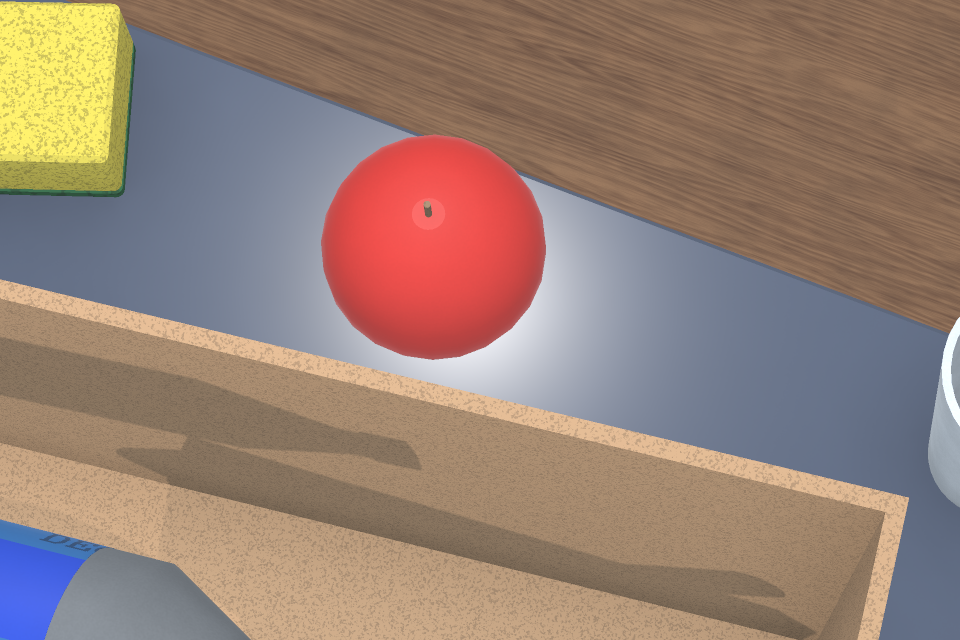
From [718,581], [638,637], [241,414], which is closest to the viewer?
[241,414]

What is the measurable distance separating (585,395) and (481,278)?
7.9cm

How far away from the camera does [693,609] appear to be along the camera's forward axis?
0.936 metres

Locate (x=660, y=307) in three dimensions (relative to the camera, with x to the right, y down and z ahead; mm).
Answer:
(67, -5, 981)

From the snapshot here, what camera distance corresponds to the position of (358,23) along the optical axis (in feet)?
6.632

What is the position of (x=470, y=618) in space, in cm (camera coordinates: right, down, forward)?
(-0.3, 10.7, 94.6)

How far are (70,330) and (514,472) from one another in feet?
0.462

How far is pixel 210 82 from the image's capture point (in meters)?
1.012

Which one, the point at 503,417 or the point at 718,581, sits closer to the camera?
the point at 503,417

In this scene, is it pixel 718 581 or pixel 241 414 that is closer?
pixel 241 414

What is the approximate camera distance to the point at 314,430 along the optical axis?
0.817m

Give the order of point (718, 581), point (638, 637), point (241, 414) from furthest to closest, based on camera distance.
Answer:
point (638, 637) > point (718, 581) > point (241, 414)

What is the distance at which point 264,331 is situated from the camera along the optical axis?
98.3cm

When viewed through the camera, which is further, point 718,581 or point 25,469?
point 25,469

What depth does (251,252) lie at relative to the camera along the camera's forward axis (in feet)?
3.254

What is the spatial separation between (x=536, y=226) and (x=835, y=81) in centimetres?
109.8

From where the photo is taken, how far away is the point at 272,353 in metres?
0.751

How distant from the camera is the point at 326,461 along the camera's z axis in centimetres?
85.6

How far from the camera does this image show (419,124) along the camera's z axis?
199.6 centimetres

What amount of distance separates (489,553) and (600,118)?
42.85 inches

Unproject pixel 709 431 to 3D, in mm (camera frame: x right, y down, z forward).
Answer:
(84, 41, 966)

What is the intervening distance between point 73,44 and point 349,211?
0.131 m

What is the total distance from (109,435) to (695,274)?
0.752 ft
